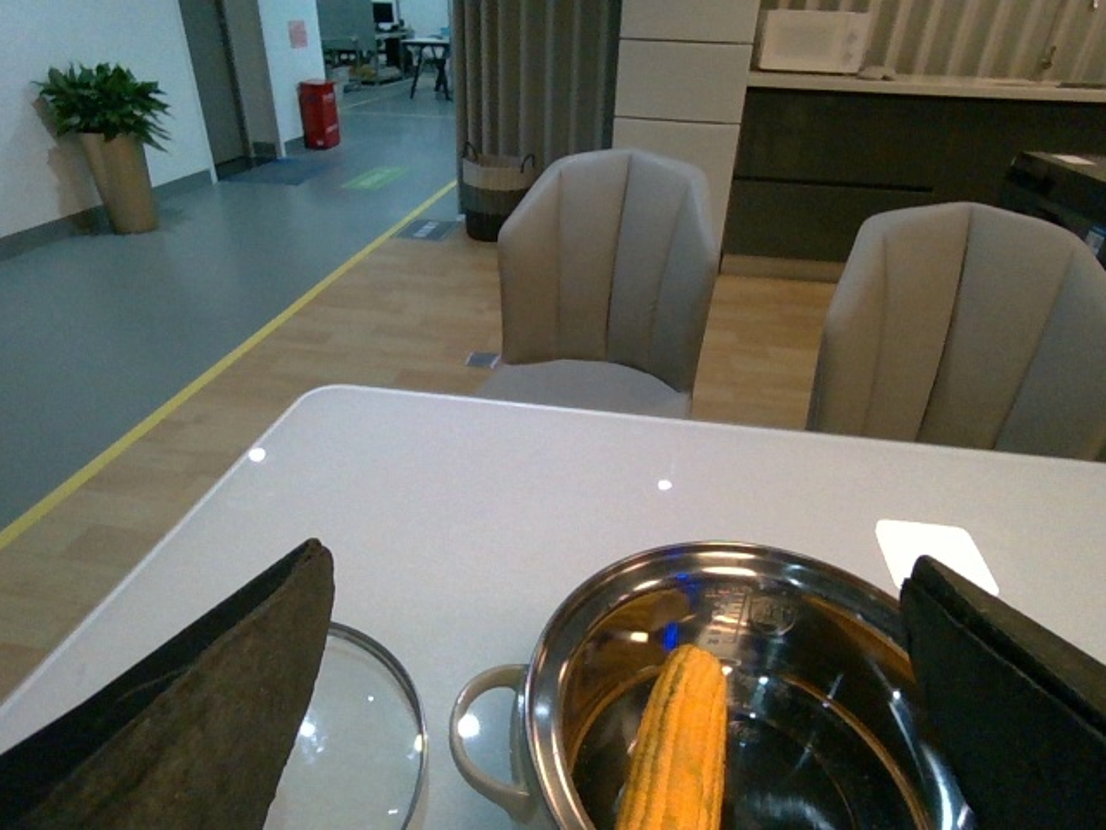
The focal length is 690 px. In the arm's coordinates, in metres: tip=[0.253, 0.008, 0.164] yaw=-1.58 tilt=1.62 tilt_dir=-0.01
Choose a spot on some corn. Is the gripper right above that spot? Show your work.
Corn: at (678, 765)
Going straight down, the gripper lands: below the image
Error right in the image: about 0.052 m
Error up in the image: about 0.116 m
Image right, in the arm's axes = (cos(yaw), sin(yaw)) = (cos(-1.58), sin(-1.58)) = (-0.009, -1.000)
Image up, in the arm's axes = (-sin(yaw), cos(yaw)) = (1.000, -0.009)
Move = error right * image right + error up * image up = 0.052 * (-0.009, -1.000) + 0.116 * (1.000, -0.009) = (0.116, -0.053) m
Goal = tip + move = (0.253, 0.008) + (0.116, -0.053) = (0.369, -0.045) m
Distance to move = sqrt(0.116^2 + (-0.053)^2) = 0.128 m
Lined up (within 0.02 m)? 0.128 >= 0.02, so no
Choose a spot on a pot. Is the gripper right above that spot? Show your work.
Pot: at (832, 747)
Going straight down, the gripper lands: below the image
Error right in the image: about 0.162 m
Error up in the image: about 0.189 m
Image right, in the arm's axes = (cos(yaw), sin(yaw)) = (cos(-1.58), sin(-1.58)) = (-0.009, -1.000)
Image up, in the arm's axes = (-sin(yaw), cos(yaw)) = (1.000, -0.009)
Move = error right * image right + error up * image up = 0.162 * (-0.009, -1.000) + 0.189 * (1.000, -0.009) = (0.188, -0.164) m
Goal = tip + move = (0.253, 0.008) + (0.188, -0.164) = (0.441, -0.156) m
Distance to move = sqrt(0.188^2 + (-0.164)^2) = 0.249 m
Lined up (within 0.02 m)? 0.249 >= 0.02, so no
